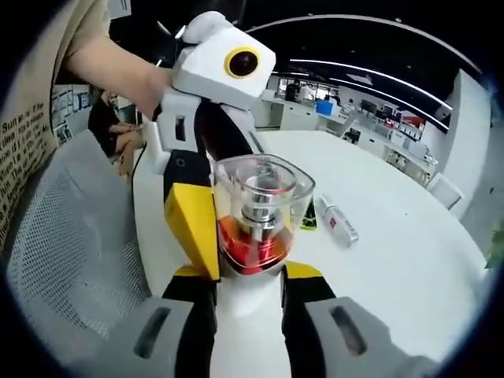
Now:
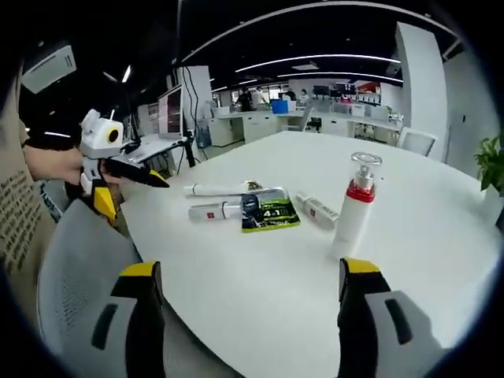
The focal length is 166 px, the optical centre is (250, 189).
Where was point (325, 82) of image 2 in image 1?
[374, 100]
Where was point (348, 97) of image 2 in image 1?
[392, 122]
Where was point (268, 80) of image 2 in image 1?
[319, 79]
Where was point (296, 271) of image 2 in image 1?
hidden
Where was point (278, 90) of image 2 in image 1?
[326, 91]
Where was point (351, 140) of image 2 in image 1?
[385, 164]
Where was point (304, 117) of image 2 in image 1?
[344, 126]
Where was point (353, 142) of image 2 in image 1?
[386, 167]
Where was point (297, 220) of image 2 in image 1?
[314, 224]
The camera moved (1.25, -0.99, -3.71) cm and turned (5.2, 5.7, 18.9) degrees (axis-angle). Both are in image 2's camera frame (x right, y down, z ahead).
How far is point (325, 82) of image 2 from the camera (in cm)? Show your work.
In image 1: (374, 100)
Lens distortion: too large to triangulate
Depth ≈ 485.1 cm
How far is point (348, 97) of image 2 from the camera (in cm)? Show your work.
In image 1: (392, 122)
Lens distortion: too large to triangulate
Depth ≈ 362.8 cm
